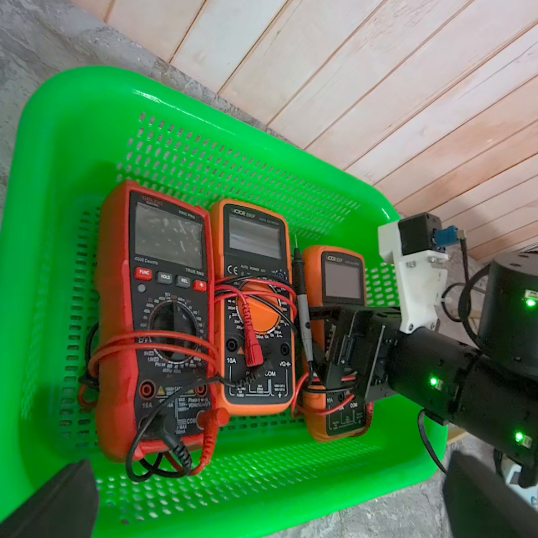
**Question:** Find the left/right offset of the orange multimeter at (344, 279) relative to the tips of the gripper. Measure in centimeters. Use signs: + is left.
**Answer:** -7.4

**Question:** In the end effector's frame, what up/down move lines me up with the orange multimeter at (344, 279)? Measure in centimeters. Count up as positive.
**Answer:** -9.6

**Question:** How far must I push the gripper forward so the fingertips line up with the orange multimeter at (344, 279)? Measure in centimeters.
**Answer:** 26.2

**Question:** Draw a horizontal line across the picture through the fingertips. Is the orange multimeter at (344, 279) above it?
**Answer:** yes

